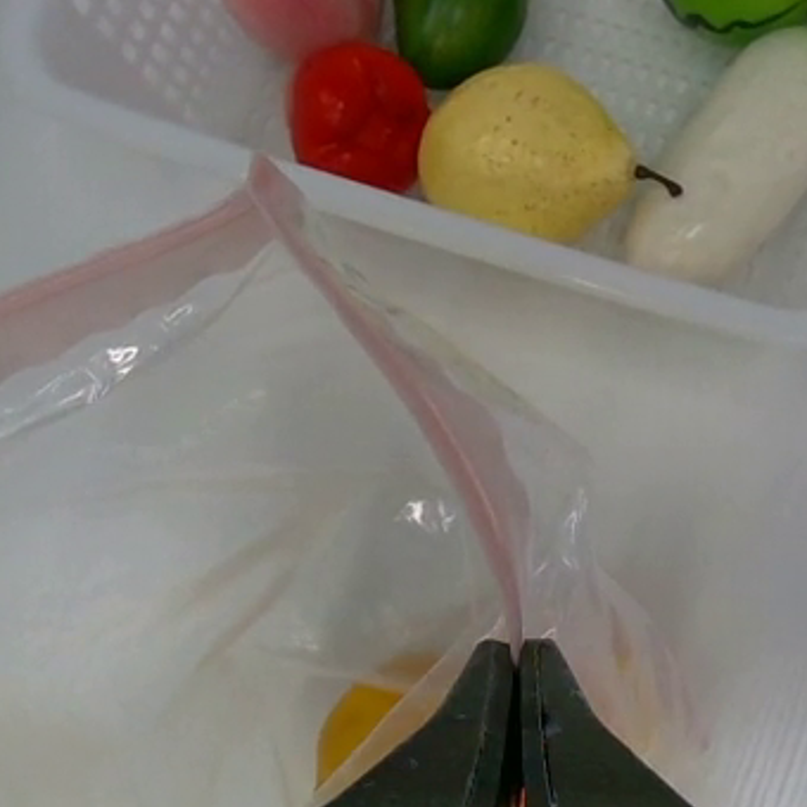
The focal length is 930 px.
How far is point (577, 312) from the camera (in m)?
0.425
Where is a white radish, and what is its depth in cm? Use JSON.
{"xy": [755, 148], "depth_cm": 37.2}
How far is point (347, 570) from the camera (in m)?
0.373
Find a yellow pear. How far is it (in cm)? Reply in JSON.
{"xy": [523, 153], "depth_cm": 35.6}
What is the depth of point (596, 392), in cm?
41.8
